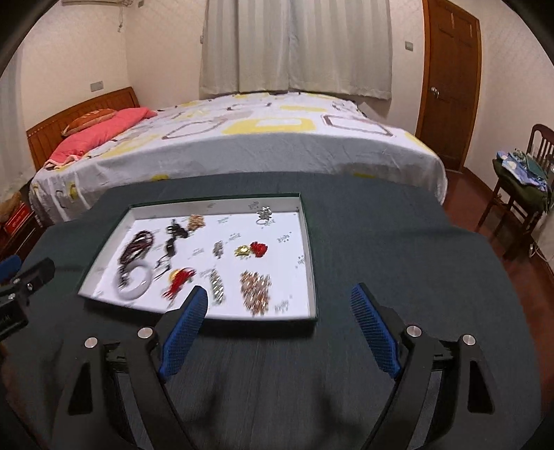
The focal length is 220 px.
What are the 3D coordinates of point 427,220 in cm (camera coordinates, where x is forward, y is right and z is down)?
(33.3, 28.5, -1.1)

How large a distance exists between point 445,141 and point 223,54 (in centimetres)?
230.2

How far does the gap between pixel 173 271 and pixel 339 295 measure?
217 millimetres

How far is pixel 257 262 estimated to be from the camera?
27.6 centimetres

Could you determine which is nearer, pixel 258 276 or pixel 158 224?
pixel 258 276

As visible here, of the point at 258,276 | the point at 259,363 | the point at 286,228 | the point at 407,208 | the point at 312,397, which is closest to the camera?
the point at 312,397

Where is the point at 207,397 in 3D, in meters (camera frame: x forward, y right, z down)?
(0.145, -0.067, 0.161)

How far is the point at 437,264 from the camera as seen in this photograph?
25.0cm

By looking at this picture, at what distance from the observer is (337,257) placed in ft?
0.911

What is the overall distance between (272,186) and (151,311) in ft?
1.144

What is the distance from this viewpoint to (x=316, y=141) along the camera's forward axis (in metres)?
0.486

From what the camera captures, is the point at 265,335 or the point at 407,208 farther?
the point at 407,208

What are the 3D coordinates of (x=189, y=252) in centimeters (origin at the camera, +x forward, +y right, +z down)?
(29.2, -12.7, 3.9)

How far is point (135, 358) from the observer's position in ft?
0.173

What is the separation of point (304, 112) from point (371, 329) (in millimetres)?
844

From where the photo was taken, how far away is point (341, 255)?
11.01 inches

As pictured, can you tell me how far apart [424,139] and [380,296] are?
2.193 meters

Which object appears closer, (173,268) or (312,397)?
(312,397)

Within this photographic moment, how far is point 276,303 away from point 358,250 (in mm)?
138

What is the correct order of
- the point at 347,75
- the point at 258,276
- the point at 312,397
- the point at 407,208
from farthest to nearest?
the point at 347,75 > the point at 407,208 > the point at 258,276 > the point at 312,397

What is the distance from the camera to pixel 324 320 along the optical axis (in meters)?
0.209

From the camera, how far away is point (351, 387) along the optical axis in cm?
14.8

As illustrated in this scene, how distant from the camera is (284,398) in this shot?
5.77 inches
